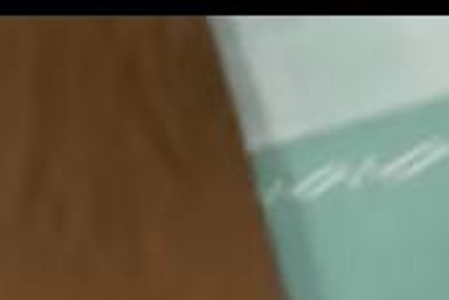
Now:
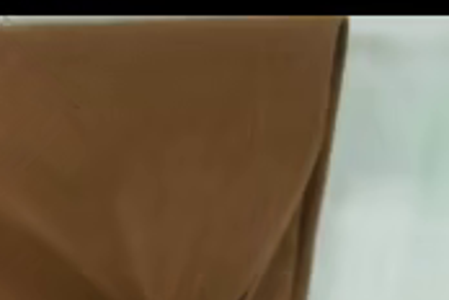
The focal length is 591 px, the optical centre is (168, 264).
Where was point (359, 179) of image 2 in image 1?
out of view
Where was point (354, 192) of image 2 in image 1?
out of view
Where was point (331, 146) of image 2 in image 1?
out of view
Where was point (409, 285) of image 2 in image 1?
out of view
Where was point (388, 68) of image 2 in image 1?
out of view
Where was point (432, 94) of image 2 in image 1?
out of view
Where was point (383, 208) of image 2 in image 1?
out of view
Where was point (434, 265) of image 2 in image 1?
out of view
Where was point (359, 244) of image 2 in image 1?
out of view
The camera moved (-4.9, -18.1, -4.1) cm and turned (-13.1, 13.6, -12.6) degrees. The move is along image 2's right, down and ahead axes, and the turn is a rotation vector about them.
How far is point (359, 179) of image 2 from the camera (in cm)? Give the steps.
Same point in image 1: out of view, so can't triangulate
Depth by eye ≈ 18.8 cm
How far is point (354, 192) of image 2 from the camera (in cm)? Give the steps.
Same point in image 1: out of view, so can't triangulate
Depth by eye ≈ 19.1 cm
